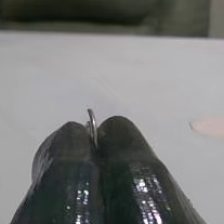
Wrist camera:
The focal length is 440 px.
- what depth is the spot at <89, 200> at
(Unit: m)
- 0.066 meters.
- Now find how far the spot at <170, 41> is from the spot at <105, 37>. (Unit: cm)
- 11.1 centimeters.
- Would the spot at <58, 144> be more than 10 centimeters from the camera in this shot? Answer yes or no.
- No.
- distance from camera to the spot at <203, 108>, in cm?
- 42.3 centimeters.
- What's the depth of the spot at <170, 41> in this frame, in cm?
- 77.1 centimeters.
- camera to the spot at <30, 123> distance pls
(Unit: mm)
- 376 millimeters.
